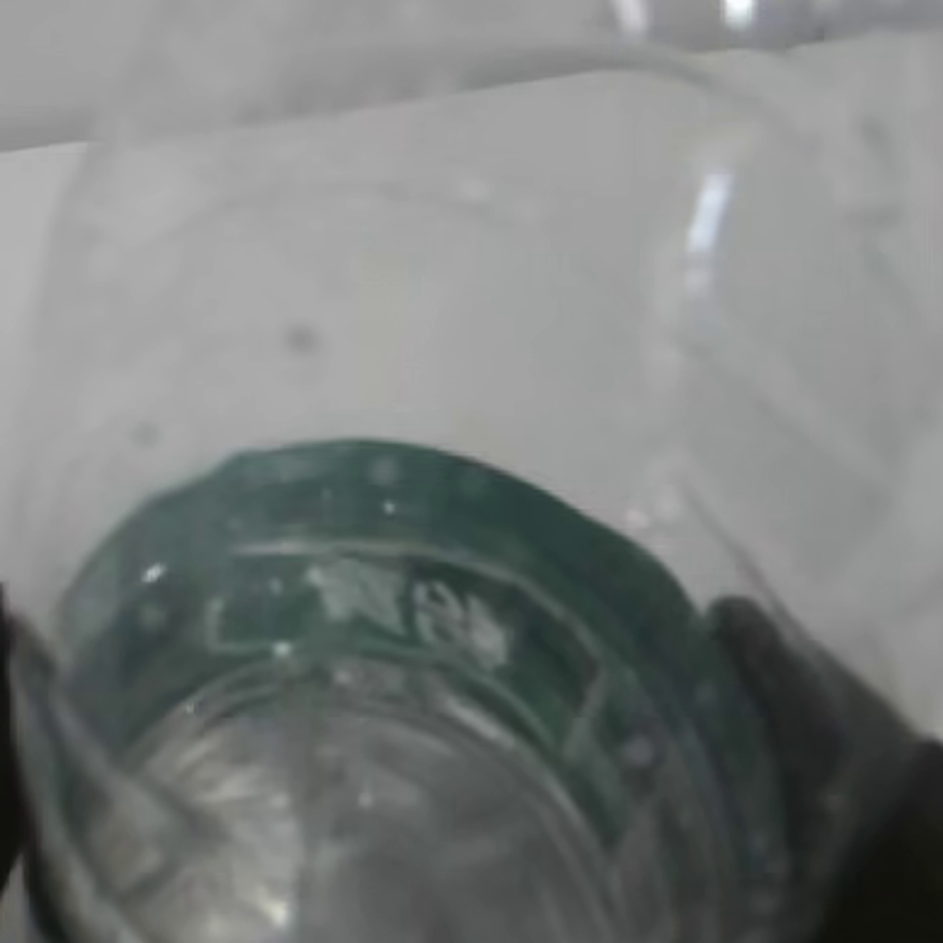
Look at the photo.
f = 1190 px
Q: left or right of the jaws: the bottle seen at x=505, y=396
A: Right
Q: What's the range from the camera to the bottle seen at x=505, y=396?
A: 263 millimetres
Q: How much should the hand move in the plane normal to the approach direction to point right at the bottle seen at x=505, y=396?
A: Right 29 millimetres and down 36 millimetres
